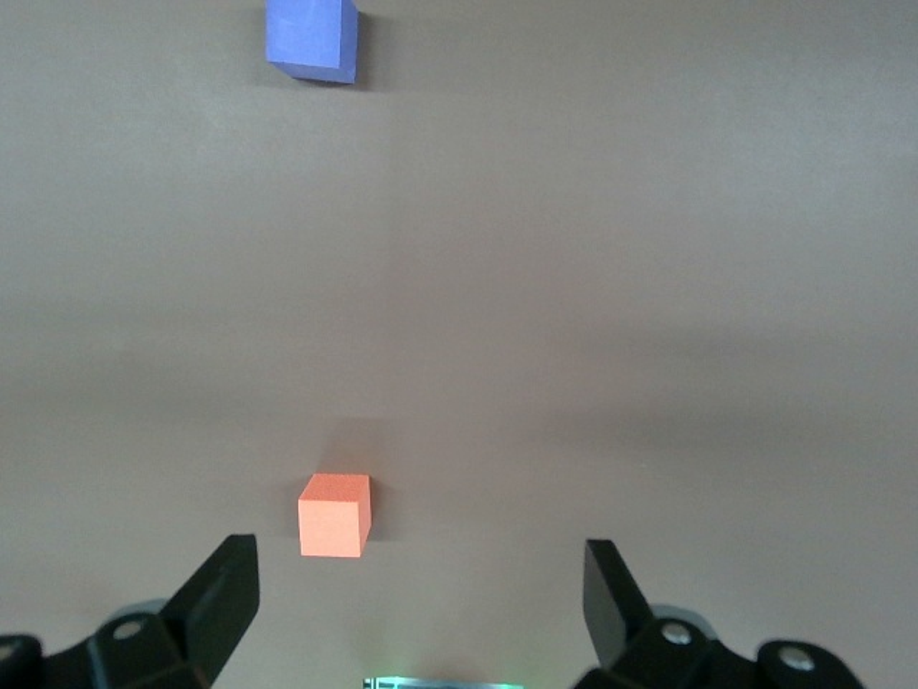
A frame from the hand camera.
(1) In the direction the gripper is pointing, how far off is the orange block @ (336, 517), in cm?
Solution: 37.7 cm
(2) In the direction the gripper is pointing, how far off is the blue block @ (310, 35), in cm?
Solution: 30.9 cm
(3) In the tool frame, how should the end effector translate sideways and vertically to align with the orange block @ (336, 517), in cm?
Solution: left by 11.2 cm and down by 15.6 cm
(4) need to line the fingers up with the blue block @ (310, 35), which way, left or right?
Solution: left
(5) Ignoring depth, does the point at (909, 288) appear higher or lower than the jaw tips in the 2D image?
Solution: higher
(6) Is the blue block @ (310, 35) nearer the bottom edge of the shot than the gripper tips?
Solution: no
